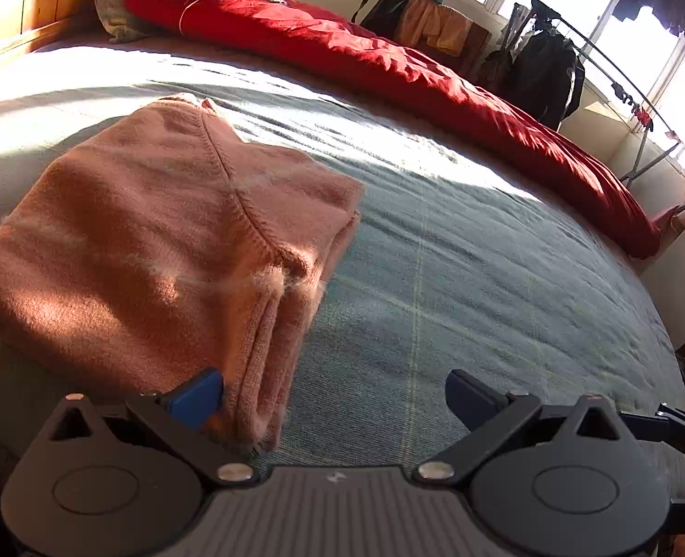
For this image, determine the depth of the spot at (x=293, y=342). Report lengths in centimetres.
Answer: ~18.0 cm
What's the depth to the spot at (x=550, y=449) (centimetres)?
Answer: ~5.7 cm
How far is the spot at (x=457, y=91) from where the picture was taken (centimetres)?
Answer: ~69.0 cm
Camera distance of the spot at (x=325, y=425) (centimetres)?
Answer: ~19.2 cm
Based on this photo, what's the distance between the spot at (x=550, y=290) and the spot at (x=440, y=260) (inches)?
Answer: ~7.9 in
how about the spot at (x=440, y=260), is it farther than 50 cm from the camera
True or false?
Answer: False
